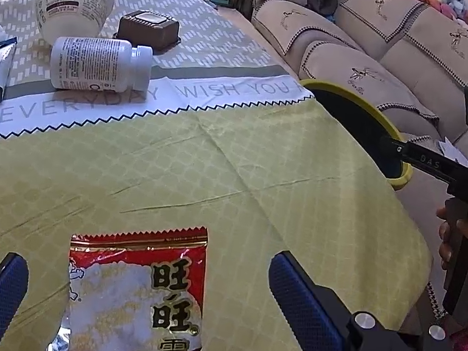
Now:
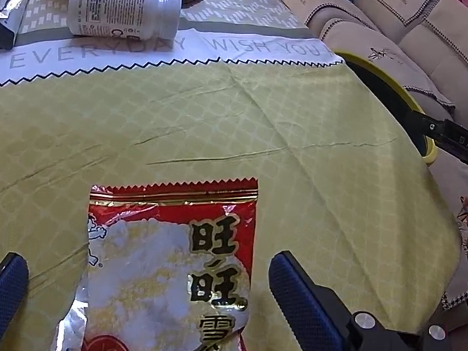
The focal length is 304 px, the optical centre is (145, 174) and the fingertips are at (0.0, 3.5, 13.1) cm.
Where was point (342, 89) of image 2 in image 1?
[309, 126]
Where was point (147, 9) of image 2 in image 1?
[120, 66]
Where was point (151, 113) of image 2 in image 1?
[124, 165]
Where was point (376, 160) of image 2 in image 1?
[338, 193]
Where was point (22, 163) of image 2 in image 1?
[14, 213]
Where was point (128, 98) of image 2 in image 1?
[105, 152]
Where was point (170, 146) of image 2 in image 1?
[140, 196]
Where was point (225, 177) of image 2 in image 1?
[182, 225]
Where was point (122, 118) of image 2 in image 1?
[98, 171]
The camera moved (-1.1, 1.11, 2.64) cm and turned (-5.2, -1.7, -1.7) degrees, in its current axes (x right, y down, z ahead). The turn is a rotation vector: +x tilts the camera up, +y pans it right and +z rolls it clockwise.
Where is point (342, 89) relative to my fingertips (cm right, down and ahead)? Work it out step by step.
Match in image 1: (309, 126)
Lens distortion: too large to triangulate
Estimated depth ≈ 22.6 cm
Right of the camera ≈ 18.0 cm
Down from the camera ≈ -7.7 cm
Offset = (right, down, depth) − fingertips = (18.0, -7.7, 22.6) − (0.0, 3.5, 13.1) = (18.0, -11.2, 9.5) cm
Would the fingertips close on that exact spot? no
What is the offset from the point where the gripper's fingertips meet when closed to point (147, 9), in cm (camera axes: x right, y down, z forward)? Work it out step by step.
Match in image 1: (120, 66)
Lens distortion: too large to triangulate
Estimated depth ≈ 19.4 cm
Right of the camera ≈ 0.2 cm
Down from the camera ≈ -11.7 cm
Offset = (right, down, depth) − fingertips = (0.2, -11.7, 19.4) − (0.0, 3.5, 13.1) = (0.2, -15.2, 6.3) cm
Would the fingertips close on that exact spot? no
